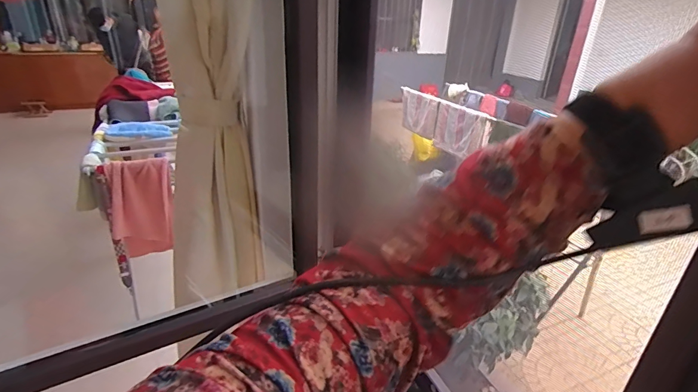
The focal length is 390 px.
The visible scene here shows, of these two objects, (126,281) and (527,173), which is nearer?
(527,173)

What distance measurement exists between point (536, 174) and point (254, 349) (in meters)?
0.20

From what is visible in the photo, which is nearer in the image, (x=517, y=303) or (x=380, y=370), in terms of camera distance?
(x=380, y=370)

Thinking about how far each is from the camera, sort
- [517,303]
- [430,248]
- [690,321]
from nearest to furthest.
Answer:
1. [430,248]
2. [690,321]
3. [517,303]

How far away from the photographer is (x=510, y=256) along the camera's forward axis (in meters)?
0.25

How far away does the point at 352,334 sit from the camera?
233mm

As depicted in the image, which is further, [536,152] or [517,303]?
[517,303]

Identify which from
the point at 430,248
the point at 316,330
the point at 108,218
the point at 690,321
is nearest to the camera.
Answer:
the point at 316,330

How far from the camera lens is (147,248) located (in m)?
1.58

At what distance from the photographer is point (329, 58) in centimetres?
81.3

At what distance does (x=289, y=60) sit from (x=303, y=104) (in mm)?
86

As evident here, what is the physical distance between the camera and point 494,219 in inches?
9.59

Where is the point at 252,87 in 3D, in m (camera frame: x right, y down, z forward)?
(-0.209, -0.235, 0.844)

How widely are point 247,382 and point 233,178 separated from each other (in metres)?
0.78

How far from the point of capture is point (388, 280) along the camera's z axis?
257 millimetres

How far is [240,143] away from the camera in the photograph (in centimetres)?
90.6

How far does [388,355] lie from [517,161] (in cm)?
14.6

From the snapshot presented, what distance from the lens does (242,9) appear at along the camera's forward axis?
0.76m

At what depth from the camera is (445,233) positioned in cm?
25.6

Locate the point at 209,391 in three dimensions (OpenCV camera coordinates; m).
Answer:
(-0.070, 0.098, 0.195)

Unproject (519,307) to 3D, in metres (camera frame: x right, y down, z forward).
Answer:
(0.751, 0.490, 1.715)

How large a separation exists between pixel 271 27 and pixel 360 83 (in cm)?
21.0

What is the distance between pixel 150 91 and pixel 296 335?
2.56 metres
